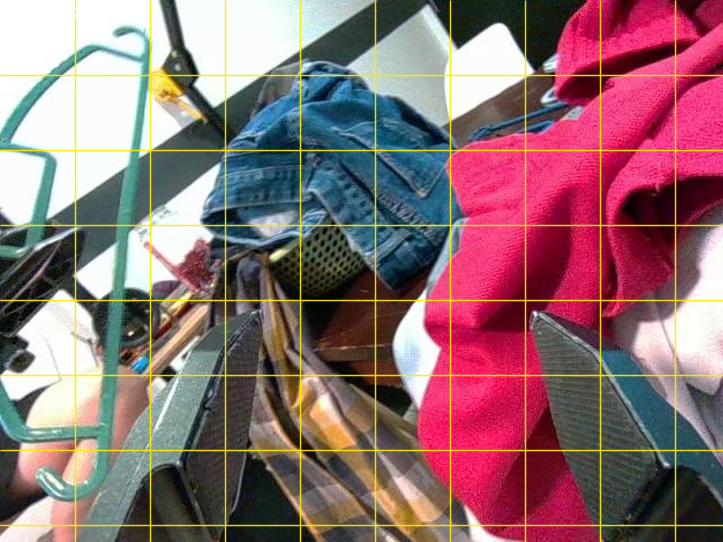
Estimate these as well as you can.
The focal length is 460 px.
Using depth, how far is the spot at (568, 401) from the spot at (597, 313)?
That's roughly 5.4 centimetres.
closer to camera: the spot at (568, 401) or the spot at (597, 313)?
The spot at (568, 401).
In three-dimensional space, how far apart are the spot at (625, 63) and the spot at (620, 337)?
approx 18.1 centimetres
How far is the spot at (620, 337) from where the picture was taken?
Somewhere near 14.3 centimetres.
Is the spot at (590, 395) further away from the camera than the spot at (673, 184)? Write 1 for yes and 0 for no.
0
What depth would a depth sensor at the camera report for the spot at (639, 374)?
Roughly 8.0 centimetres from the viewpoint.
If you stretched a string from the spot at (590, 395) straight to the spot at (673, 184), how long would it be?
Approximately 7.9 centimetres.
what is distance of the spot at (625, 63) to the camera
It's roughly 24.9 centimetres from the lens.
